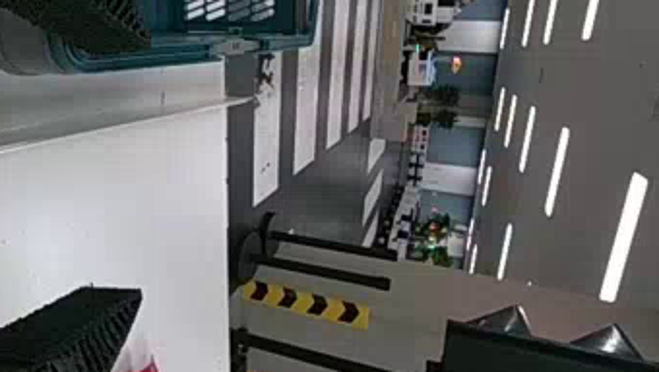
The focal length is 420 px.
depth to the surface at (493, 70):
1261 centimeters
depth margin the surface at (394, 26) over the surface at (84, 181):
645 centimeters
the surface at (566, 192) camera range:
552 centimeters
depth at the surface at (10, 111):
30 centimeters
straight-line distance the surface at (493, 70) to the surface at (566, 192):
812 centimeters
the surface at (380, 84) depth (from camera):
672 centimeters
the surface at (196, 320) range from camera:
60 centimeters
